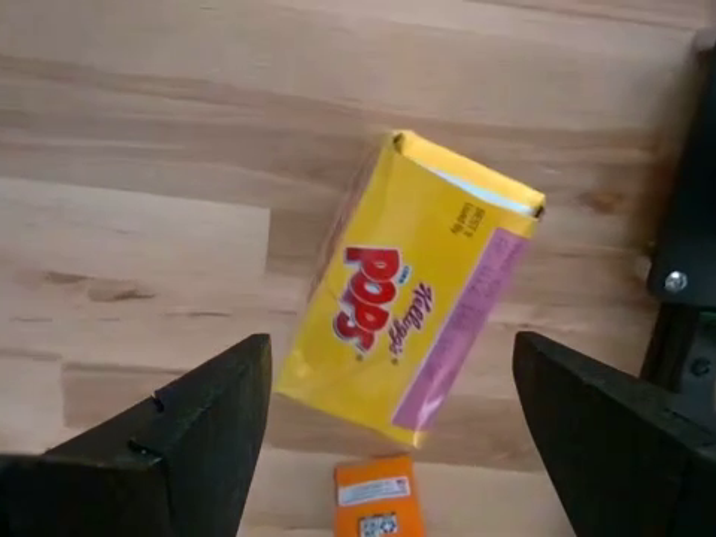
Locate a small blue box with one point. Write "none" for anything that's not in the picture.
none
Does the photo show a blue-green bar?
no
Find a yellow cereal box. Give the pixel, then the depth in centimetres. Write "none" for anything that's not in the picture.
(410, 319), 11.2 cm
